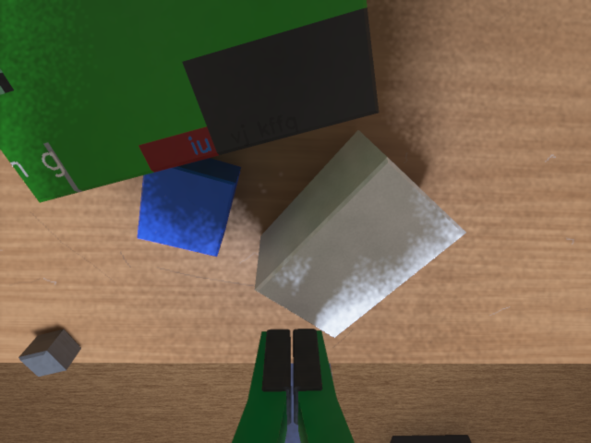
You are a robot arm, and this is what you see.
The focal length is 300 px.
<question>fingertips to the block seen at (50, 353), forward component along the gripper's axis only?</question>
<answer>~3.6 centimeters.</answer>
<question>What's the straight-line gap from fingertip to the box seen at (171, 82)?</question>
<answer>~9.4 centimeters.</answer>
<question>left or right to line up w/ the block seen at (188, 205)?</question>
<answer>Left.</answer>
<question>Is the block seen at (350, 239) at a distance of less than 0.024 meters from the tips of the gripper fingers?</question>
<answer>No.</answer>
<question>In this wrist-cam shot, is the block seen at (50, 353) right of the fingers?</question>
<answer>No.</answer>
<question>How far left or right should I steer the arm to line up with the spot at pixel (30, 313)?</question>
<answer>14.5 centimeters to the left.</answer>
